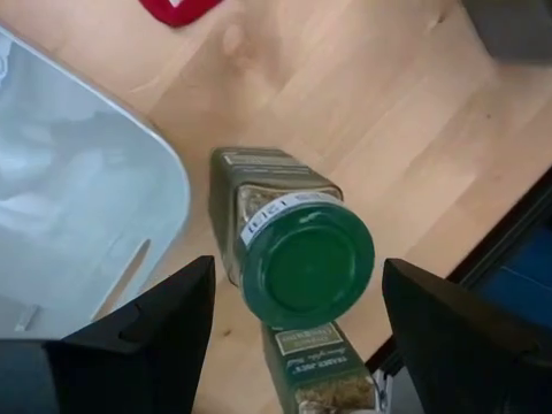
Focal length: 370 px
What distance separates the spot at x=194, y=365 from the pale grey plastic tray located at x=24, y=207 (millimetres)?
~158 millimetres
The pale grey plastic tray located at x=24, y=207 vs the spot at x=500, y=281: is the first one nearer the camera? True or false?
true
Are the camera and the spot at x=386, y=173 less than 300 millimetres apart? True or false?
true
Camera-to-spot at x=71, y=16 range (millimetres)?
~168 millimetres
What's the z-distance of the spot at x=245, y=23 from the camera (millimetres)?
~191 millimetres
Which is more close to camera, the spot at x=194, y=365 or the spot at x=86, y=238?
the spot at x=194, y=365
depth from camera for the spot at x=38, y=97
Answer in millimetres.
~173 millimetres
